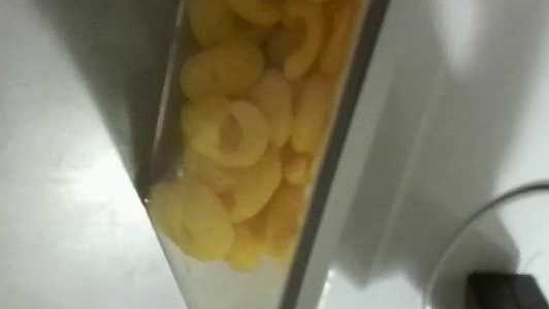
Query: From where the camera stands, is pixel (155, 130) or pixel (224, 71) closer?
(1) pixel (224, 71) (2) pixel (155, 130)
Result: 1
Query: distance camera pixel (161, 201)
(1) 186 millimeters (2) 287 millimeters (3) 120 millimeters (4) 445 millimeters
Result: 2
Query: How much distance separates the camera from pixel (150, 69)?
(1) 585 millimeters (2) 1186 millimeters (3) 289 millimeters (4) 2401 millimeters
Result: 3
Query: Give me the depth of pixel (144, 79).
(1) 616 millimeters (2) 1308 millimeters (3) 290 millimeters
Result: 3
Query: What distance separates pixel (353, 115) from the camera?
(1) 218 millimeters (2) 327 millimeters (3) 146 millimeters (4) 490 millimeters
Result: 3
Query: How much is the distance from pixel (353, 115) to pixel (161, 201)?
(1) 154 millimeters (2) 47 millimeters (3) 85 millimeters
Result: 1
